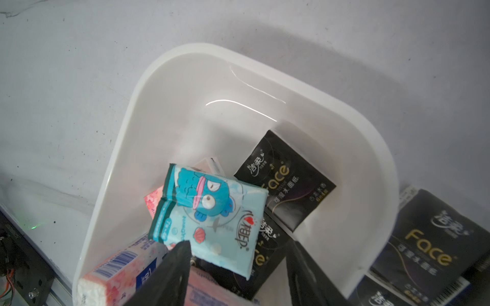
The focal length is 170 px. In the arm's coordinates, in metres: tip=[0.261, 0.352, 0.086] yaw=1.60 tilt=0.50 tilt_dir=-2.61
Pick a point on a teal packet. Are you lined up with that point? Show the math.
Teal packet: at (209, 211)
Spot straight below the gripper: (243, 245)
Error right in the picture ≈ -0.022 m
Error up in the picture ≈ 0.017 m
Picture right, in the arm's axes = (cos(yaw), sin(yaw)) = (cos(1.60), sin(1.60)) = (-0.029, 1.000)
Picture up, in the arm's axes = (-sin(yaw), cos(yaw)) = (-1.000, -0.029)
Move = error right · picture right + error up · picture up = -0.022 · (-0.029, 1.000) + 0.017 · (-1.000, -0.029) = (-0.016, -0.022) m
Target = tip + move = (0.261, 0.352) + (-0.016, -0.022) = (0.245, 0.330) m
Distance to move = √((-0.016)² + (-0.022)²) = 0.027 m
Lined up (within 0.02 m)? 0.027 ≥ 0.02, so no
